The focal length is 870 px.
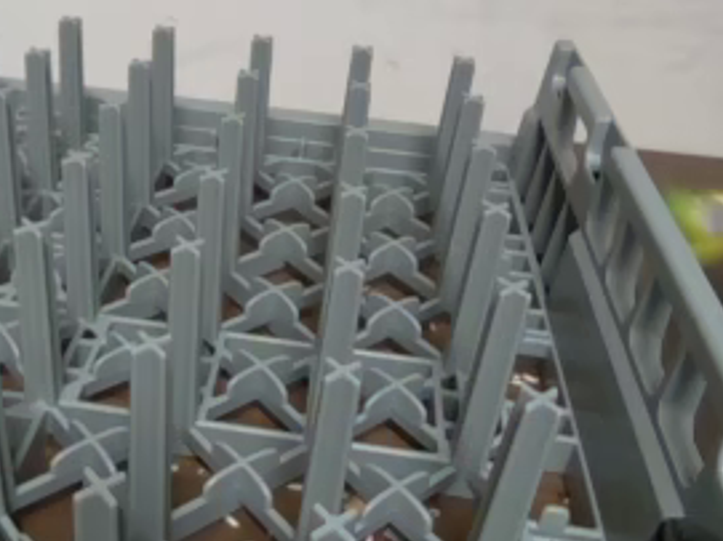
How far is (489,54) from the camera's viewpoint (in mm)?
590

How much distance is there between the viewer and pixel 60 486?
0.929 ft

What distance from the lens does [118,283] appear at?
1.266ft

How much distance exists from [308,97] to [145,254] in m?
0.23

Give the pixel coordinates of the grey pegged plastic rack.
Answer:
(161, 318)

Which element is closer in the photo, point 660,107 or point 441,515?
point 441,515

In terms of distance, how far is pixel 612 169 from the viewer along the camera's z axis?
0.36 meters

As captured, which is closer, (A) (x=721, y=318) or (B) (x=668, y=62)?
(A) (x=721, y=318)

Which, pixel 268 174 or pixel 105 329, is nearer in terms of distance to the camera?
pixel 105 329

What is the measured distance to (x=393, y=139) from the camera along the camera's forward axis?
1.707 ft

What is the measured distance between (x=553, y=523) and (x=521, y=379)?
88mm

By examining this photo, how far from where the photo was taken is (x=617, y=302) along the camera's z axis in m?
0.34

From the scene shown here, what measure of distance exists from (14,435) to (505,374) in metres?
0.17

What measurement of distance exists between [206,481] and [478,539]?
96 millimetres

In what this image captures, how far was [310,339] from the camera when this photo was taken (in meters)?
0.37

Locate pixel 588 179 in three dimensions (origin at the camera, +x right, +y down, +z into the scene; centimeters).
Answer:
(9.5, -3.9, 39.2)

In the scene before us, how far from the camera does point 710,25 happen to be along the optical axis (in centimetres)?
58.7

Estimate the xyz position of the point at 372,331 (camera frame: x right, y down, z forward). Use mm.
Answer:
(3, 26, 377)
